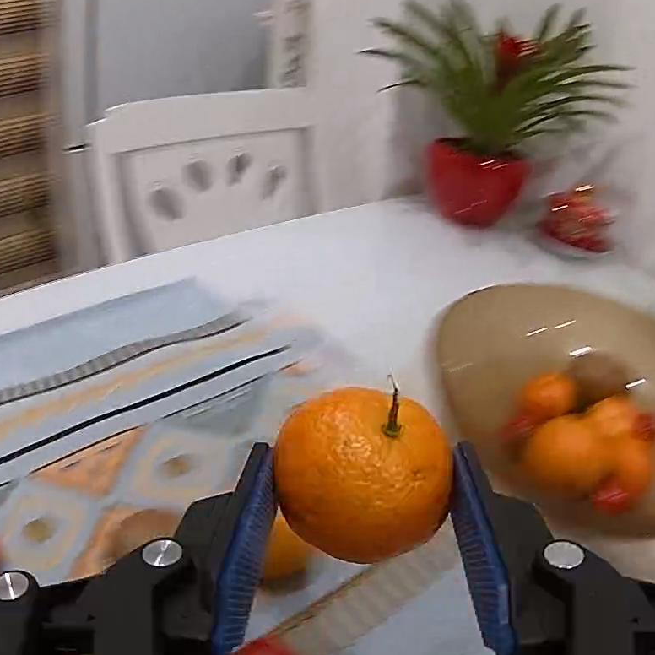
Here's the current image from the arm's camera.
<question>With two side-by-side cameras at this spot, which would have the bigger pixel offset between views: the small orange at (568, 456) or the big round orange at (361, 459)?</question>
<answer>the big round orange</answer>
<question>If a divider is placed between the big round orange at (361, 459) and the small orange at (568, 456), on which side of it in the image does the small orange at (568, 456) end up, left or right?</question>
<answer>right</answer>
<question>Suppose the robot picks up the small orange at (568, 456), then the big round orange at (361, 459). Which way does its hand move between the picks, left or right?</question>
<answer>left</answer>
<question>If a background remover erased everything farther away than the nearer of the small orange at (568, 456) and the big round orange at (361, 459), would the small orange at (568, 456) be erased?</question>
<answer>yes</answer>
